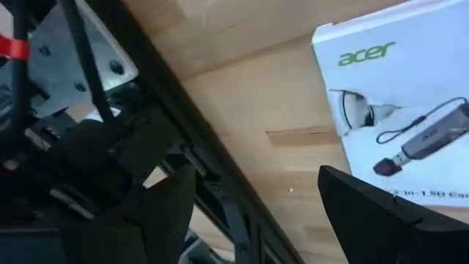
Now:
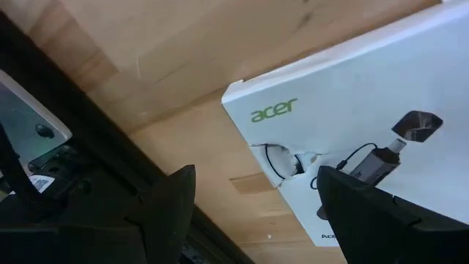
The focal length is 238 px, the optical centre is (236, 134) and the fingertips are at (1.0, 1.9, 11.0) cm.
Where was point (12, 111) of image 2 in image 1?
[93, 45]
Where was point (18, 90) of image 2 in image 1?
[101, 27]
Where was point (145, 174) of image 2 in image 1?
[191, 120]
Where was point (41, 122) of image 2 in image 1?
[115, 58]
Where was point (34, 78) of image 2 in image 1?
[111, 18]
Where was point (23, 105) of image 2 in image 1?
[104, 40]
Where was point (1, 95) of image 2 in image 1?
[88, 29]
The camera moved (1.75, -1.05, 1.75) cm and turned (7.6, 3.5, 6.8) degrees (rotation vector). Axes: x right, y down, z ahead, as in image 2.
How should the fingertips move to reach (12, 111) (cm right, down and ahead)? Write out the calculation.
Match in image 1: (93, 45)
Lens distortion: small
With the camera's turn undone = (93, 45) rotated by (-7.6, -3.5, -6.8) degrees = (70, 95)
Shift in x = 70 − 12 = 58 px
Pixels from centre = 70 − 236 = -166 px
Depth = (focal length × move right − pixels from centre × move ahead) / shift = (238 × 1.75 − (-166) × 1.75) / 58 = (416.5 − (-290.5)) / 58 = 707 / 58 = 12.2 cm
Right of the camera = (x − centre x) × depth / focal length = (12 − 236) × 12.2 / 238 = -11.5 cm
Down from the camera = (y − centre y) × depth / focal length = (111 − 134) × 12.2 / 238 = -1.2 cm
From the fingertips = (right, down, depth) − fingertips = (-11.5, -1.2, 12.2) − (1.0, 1.9, 11.0) = (-12.5, -3.1, 1.2) cm
Would the fingertips close on that exact spot? no
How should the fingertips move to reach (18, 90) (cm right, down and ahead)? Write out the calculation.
Match in image 1: (101, 27)
Lens distortion: small
With the camera's turn undone = (101, 27) rotated by (-7.6, -3.5, -6.8) degrees = (78, 77)
Shift in x = 78 − 18 = 60 px
Pixels from centre = 78 − 236 = -158 px
Depth = (focal length × move right − pixels from centre × move ahead) / shift = (238 × 1.75 − (-158) × 1.75) / 60 = (416.5 − (-276.5)) / 60 = 693 / 60 = 11.6 cm
Right of the camera ≈ -10.8 cm
Down from the camera ≈ -2.2 cm
From the fingertips = (right, down, depth) − fingertips = (-10.8, -2.2, 11.6) − (1.0, 1.9, 11.0) = (-11.8, -4.1, 0.6) cm
Would the fingertips close on that exact spot? no
